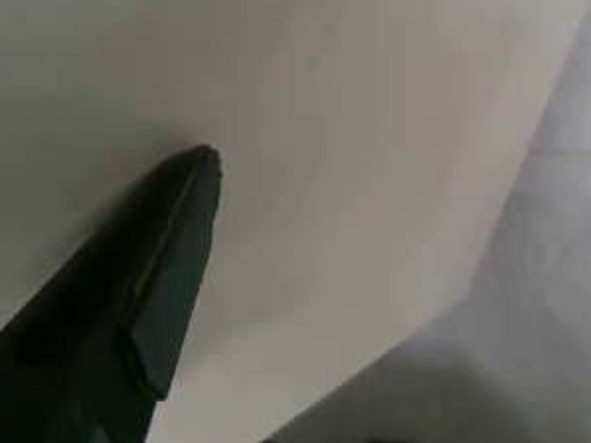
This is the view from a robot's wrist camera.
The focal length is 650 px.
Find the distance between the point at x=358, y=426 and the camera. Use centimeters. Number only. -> 71.1
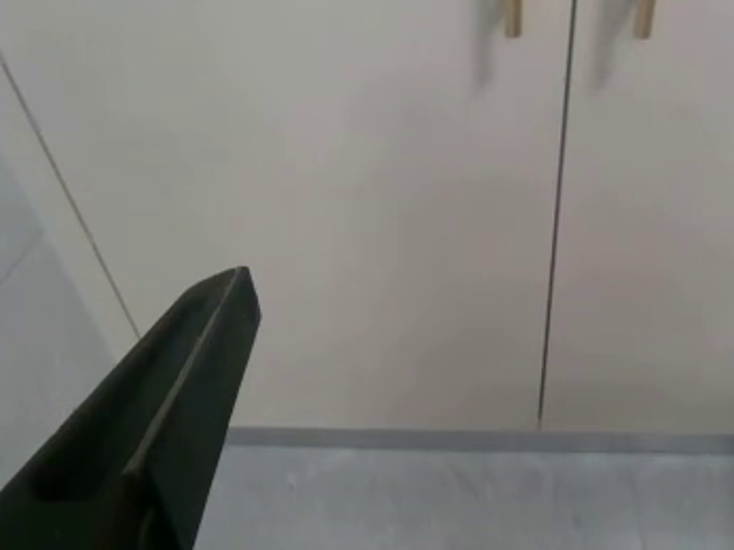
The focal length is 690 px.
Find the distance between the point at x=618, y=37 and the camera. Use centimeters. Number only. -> 40.1
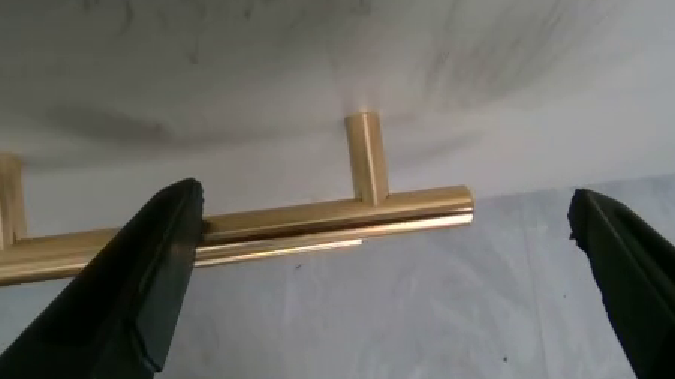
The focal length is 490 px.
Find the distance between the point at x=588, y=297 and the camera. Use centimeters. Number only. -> 52.2
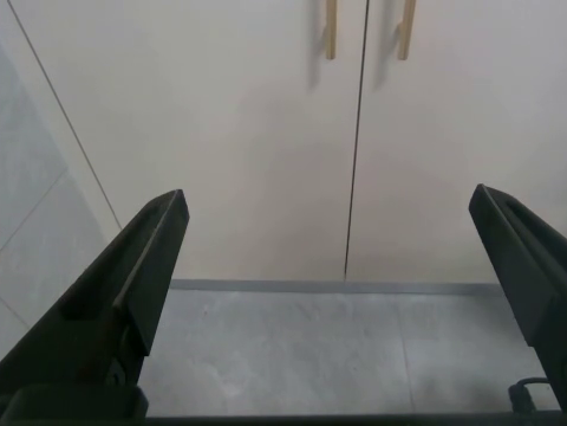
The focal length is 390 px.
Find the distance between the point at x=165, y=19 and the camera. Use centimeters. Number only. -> 39.3
